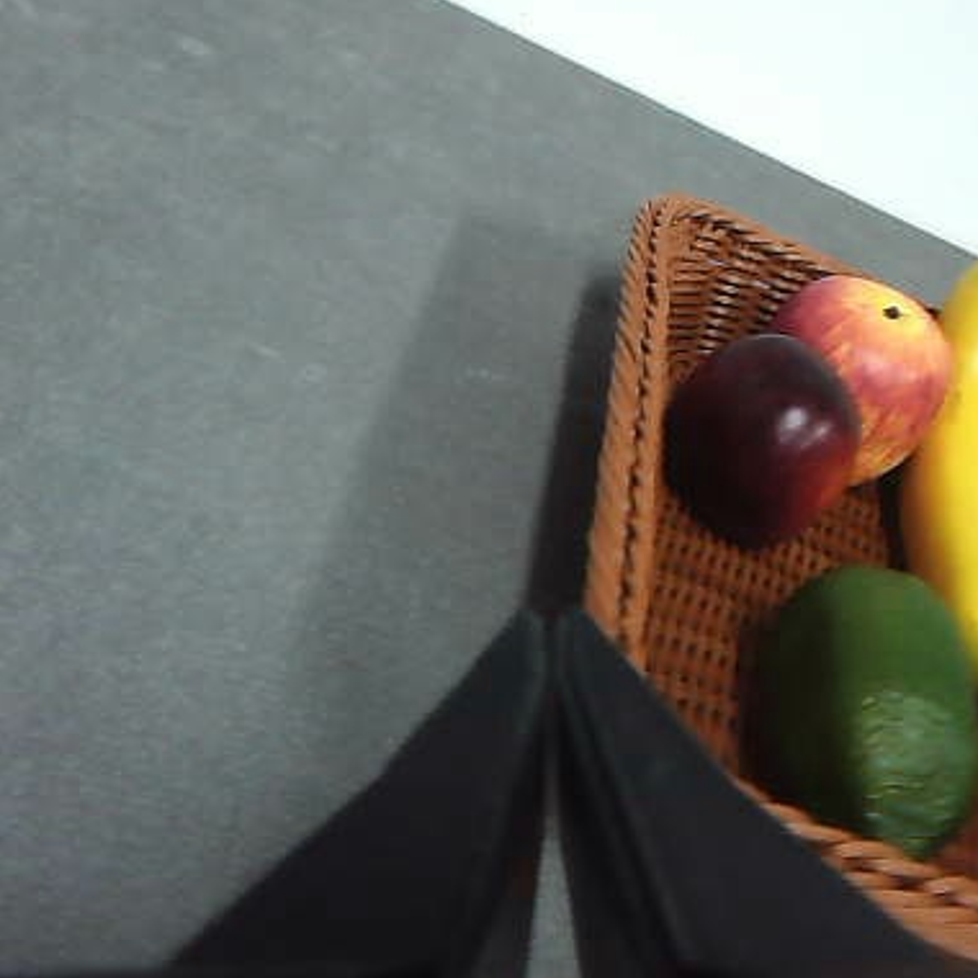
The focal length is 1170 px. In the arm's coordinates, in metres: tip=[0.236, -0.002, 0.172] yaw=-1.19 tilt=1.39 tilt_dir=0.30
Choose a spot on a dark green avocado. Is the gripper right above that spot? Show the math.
Dark green avocado: pixel (868, 706)
Where the gripper would land: below the image
Gap right in the image ≈ 0.124 m
Gap up in the image ≈ 0.112 m
Image right, in the arm's axes = (cos(yaw), sin(yaw)) = (cos(-1.19), sin(-1.19)) = (0.372, -0.928)
Image up, in the arm's axes = (-sin(yaw), cos(yaw)) = (0.928, 0.372)
Move = gap right × image right + gap up × image up = 0.124 × (0.372, -0.928) + 0.112 × (0.928, 0.372) = (0.150, -0.073) m
Goal = tip + move = (0.236, -0.002) + (0.150, -0.073) = (0.386, -0.075) m
Length of the move = √(0.150² + (-0.073)²) = 0.167 m
Lined up (within 0.02 m)? 0.167 ≥ 0.02, so no
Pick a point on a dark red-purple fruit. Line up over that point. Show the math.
Dark red-purple fruit: pixel (763, 436)
Where the gripper would land: below the image
Gap right in the image ≈ 0.110 m
Gap up in the image ≈ 0.210 m
Image right, in the arm's axes = (cos(yaw), sin(yaw)) = (cos(-1.19), sin(-1.19)) = (0.372, -0.928)
Image up, in the arm's axes = (-sin(yaw), cos(yaw)) = (0.928, 0.372)
Move = gap right × image right + gap up × image up = 0.110 × (0.372, -0.928) + 0.210 × (0.928, 0.372) = (0.236, -0.024) m
Goal = tip + move = (0.236, -0.002) + (0.236, -0.024) = (0.472, -0.026) m
Length of the move = √(0.236² + (-0.024)²) = 0.237 m
Lined up before moving (within 0.02 m)? 0.237 ≥ 0.02, so no
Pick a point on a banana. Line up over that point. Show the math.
Banana: pixel (976, 492)
Where the gripper would land: below the image
Gap right in the image ≈ 0.202 m
Gap up in the image ≈ 0.235 m
Image right, in the arm's axes = (cos(yaw), sin(yaw)) = (cos(-1.19), sin(-1.19)) = (0.372, -0.928)
Image up, in the arm's axes = (-sin(yaw), cos(yaw)) = (0.928, 0.372)
Move = gap right × image right + gap up × image up = 0.202 × (0.372, -0.928) + 0.235 × (0.928, 0.372) = (0.293, -0.100) m
Goal = tip + move = (0.236, -0.002) + (0.293, -0.100) = (0.529, -0.102) m
Length of the move = √(0.293² + (-0.100)²) = 0.310 m
Lined up before moving (within 0.02 m)? 0.310 ≥ 0.02, so no
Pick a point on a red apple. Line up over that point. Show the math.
Red apple: pixel (873, 366)
Where the gripper would land: below the image
Gap right in the image ≈ 0.154 m
Gap up in the image ≈ 0.257 m
Image right, in the arm's axes = (cos(yaw), sin(yaw)) = (cos(-1.19), sin(-1.19)) = (0.372, -0.928)
Image up, in the arm's axes = (-sin(yaw), cos(yaw)) = (0.928, 0.372)
Move = gap right × image right + gap up × image up = 0.154 × (0.372, -0.928) + 0.257 × (0.928, 0.372) = (0.296, -0.047) m
Goal = tip + move = (0.236, -0.002) + (0.296, -0.047) = (0.532, -0.049) m
Length of the move = √(0.296² + (-0.047)²) = 0.300 m
Lined up before moving (within 0.02 m)? 0.300 ≥ 0.02, so no
